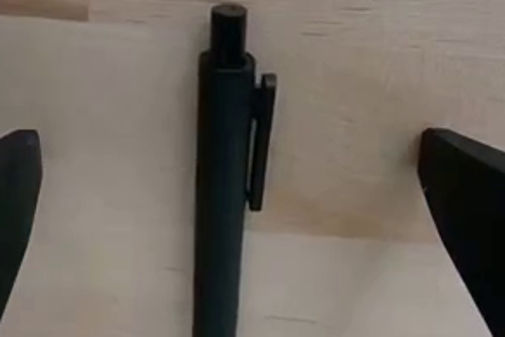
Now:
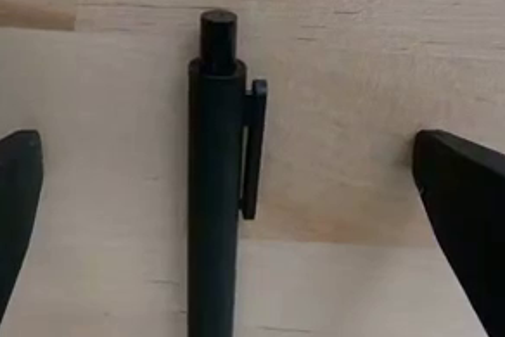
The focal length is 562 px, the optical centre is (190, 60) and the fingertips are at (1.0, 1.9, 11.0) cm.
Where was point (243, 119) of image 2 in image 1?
[251, 112]
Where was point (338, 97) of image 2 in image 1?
[347, 93]
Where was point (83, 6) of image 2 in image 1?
out of view
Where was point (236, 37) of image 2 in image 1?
[246, 31]
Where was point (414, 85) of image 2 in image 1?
[424, 83]
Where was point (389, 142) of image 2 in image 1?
[397, 139]
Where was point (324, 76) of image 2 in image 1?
[333, 72]
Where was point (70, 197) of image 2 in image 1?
[79, 185]
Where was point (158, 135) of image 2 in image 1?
[167, 126]
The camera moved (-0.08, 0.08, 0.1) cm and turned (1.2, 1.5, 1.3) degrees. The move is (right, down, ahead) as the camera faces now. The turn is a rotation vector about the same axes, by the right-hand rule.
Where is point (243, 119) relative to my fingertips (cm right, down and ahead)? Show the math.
In image 1: (251, 112)
Lens distortion: small
With the camera's turn undone = (251, 112) rotated by (-1.2, -1.5, -1.3) degrees = (238, 123)
Parallax in x = 238 - 243 = -5 px, too small to triangulate
Depth ≈ 10.7 cm
Right of the camera = (x - centre x) × depth / focal length = (243 - 190) × 10.7 / 562 = 1.0 cm
Down from the camera = (y - centre y) × depth / focal length = (119 - 60) × 10.7 / 562 = 1.1 cm
From the fingertips = (right, down, depth) - fingertips = (1.0, 1.1, 10.7) - (1.0, 1.9, 11.0) = (0.0, -0.8, -0.3) cm
Between the fingers? yes
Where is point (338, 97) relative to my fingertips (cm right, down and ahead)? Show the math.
In image 1: (347, 93)
Lens distortion: small
With the camera's turn undone = (347, 93) rotated by (-1.2, -1.5, -1.3) degrees = (332, 101)
Parallax in x = 332 - 338 = -6 px, too small to triangulate
Depth ≈ 10.7 cm
Right of the camera = (x - centre x) × depth / focal length = (338 - 190) × 10.7 / 562 = 2.8 cm
Down from the camera = (y - centre y) × depth / focal length = (97 - 60) × 10.7 / 562 = 0.7 cm
From the fingertips = (right, down, depth) - fingertips = (2.8, 0.7, 10.7) - (1.0, 1.9, 11.0) = (1.8, -1.2, -0.3) cm
Between the fingers? maybe
